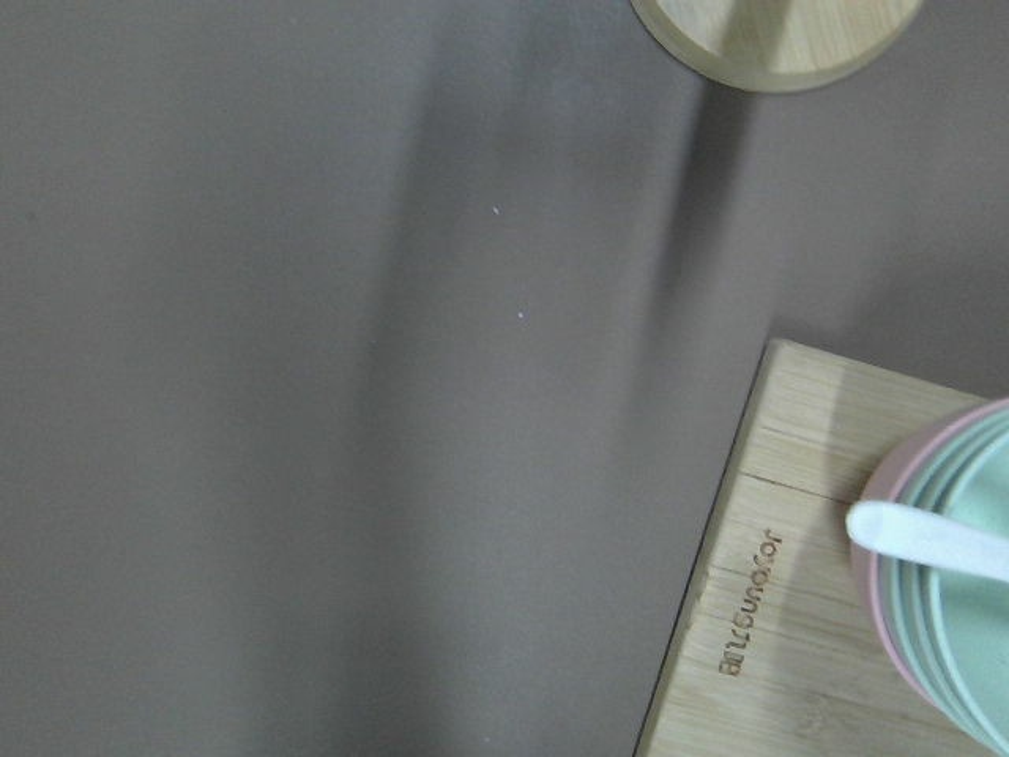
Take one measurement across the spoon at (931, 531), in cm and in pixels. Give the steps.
Physical size ≈ 1.6 cm
Edges: (924, 563), (936, 512)
Apparent size = √((936 − 924)² + (563 − 512)²) = 52 px
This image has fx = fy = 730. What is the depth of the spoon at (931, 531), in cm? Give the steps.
Distance = focal length × physical size / apparent size = 730 × 1.6 / 52 = 22.5 cm
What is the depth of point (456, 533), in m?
0.34
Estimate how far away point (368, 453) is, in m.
0.34
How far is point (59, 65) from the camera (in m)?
0.33
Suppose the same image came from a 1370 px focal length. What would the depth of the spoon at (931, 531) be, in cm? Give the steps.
Distance = focal length × physical size / apparent size = 1370 × 1.6 / 52 = 42.2 cm
